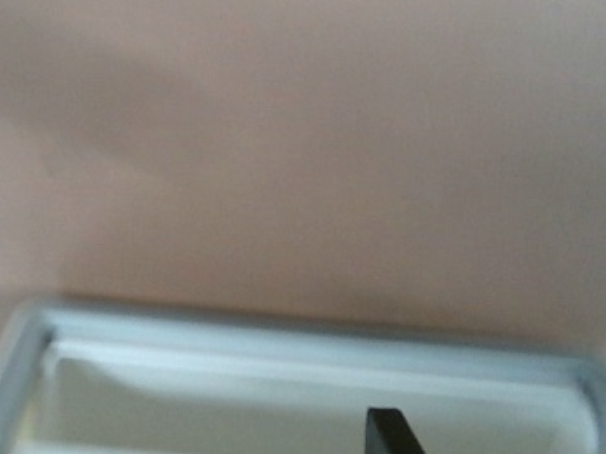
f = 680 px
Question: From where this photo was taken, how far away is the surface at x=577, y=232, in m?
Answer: Roughly 0.315 meters from the viewpoint.

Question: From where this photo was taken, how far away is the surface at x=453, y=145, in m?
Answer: Roughly 0.289 meters from the viewpoint.

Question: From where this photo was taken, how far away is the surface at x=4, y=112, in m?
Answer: Roughly 0.271 meters from the viewpoint.

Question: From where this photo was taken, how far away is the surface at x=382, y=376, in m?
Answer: Roughly 0.334 meters from the viewpoint.

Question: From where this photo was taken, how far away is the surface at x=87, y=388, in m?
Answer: Roughly 0.325 meters from the viewpoint.

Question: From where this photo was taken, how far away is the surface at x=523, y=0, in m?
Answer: Roughly 0.257 meters from the viewpoint.

